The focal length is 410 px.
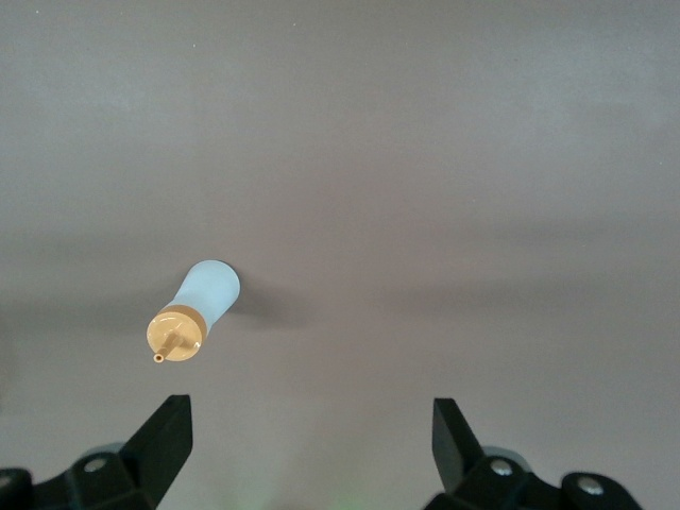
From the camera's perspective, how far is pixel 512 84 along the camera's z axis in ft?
1.593

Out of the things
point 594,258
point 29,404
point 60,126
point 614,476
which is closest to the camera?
point 60,126

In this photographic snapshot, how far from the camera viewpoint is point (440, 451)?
13.7cm

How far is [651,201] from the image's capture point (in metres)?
0.523

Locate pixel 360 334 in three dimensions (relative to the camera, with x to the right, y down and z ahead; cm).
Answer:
(2.5, 10.7, 56.6)

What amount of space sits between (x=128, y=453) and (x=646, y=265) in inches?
25.08

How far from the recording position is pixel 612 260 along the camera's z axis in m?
0.544

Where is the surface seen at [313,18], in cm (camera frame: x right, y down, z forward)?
(-3.3, -27.1, 46.5)

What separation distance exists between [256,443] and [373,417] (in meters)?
0.180

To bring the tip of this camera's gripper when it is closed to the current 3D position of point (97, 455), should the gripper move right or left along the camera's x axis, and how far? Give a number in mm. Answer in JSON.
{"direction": "left", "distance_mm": 55}

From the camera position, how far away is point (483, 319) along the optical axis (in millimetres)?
563

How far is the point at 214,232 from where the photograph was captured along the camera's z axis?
0.528 metres

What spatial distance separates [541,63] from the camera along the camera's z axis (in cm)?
48.0

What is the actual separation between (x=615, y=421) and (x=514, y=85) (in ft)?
1.667

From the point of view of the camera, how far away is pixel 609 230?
0.533 meters

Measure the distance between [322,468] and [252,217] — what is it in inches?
15.55

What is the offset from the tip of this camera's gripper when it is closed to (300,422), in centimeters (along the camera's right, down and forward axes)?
(-5.2, 18.4, 43.8)

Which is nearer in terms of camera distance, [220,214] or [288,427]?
[220,214]

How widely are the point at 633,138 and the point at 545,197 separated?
0.125 m

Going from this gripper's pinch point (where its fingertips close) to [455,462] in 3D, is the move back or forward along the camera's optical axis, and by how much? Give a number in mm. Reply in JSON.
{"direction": "back", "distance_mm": 45}

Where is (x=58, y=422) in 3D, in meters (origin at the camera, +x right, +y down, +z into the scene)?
(-0.417, 0.243, 0.597)

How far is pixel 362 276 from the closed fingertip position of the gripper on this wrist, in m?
0.385

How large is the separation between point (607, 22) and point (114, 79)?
1.892 ft

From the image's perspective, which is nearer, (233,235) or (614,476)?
(233,235)

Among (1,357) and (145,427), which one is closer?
(145,427)

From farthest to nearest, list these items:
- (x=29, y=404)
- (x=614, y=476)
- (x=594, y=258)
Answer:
1. (x=614, y=476)
2. (x=29, y=404)
3. (x=594, y=258)

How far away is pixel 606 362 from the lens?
0.582 m
